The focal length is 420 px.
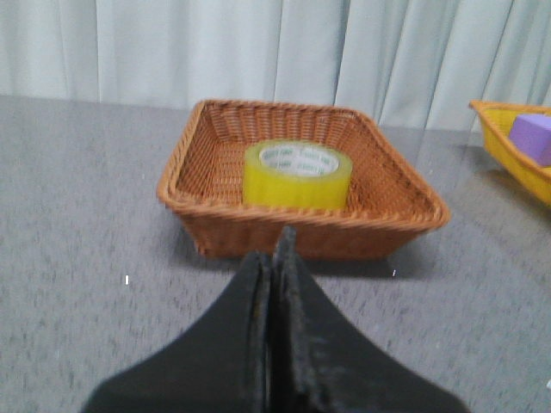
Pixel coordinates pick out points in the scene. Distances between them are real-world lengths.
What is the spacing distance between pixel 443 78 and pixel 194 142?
21.24 inches

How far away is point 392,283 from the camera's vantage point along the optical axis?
36.2 centimetres

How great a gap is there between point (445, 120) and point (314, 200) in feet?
1.817

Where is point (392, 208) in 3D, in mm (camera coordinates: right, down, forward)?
(116, 21, 422)

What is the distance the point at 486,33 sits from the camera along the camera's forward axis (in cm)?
75.5

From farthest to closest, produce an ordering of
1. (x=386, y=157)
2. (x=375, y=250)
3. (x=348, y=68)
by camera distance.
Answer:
(x=348, y=68) > (x=386, y=157) > (x=375, y=250)

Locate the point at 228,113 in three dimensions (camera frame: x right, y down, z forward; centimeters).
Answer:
(-6.9, -10.7, 60.8)

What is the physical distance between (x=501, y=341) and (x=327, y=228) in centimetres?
15.0

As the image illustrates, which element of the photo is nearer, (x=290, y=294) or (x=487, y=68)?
(x=290, y=294)

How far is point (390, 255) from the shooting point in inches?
15.79

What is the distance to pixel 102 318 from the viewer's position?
0.296m

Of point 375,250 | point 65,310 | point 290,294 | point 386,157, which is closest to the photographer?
point 290,294

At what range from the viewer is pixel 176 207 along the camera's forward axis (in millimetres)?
315

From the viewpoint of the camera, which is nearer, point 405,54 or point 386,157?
point 386,157

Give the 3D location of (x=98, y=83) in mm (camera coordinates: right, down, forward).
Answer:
(-315, -184, 753)

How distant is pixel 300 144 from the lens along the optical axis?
469 millimetres

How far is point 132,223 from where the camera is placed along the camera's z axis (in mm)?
410

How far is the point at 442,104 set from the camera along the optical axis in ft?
2.681

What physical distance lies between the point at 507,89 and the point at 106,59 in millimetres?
743

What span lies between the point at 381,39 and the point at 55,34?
1.826ft

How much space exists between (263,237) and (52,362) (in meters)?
0.164

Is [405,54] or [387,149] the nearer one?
[387,149]

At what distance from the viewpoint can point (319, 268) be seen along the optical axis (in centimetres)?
37.0
